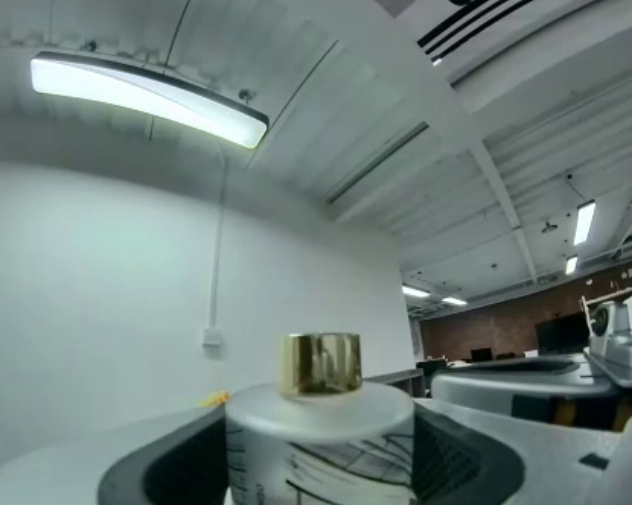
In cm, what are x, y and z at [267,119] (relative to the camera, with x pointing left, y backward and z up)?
(24.4, -111.7, 68.2)

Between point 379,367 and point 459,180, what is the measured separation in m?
1.994

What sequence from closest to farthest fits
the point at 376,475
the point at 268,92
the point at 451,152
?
the point at 376,475 → the point at 268,92 → the point at 451,152

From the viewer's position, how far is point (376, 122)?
1.537 m

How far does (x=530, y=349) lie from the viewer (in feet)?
13.892

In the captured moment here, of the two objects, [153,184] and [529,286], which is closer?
[153,184]

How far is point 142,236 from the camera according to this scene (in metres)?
1.151

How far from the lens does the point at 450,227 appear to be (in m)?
2.848

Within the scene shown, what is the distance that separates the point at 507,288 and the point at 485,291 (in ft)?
2.105

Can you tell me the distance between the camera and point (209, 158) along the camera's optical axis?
65.01 inches

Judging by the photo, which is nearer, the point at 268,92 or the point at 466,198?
the point at 268,92

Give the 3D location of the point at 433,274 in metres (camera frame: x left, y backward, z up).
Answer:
(-2.377, -4.348, -0.392)

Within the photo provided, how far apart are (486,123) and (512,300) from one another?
5.876m

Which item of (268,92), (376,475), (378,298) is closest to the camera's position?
(376,475)

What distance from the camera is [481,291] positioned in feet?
17.688

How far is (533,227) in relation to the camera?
8.841 feet

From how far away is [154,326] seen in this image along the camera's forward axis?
1.004 meters

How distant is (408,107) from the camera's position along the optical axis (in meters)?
1.413

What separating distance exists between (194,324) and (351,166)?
65.37 inches

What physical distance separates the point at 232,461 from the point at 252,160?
1.948m

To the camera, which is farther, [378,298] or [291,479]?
[378,298]

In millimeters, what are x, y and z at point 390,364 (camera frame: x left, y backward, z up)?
(-729, -1982, -1069)

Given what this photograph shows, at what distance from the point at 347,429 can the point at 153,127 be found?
1.918 m
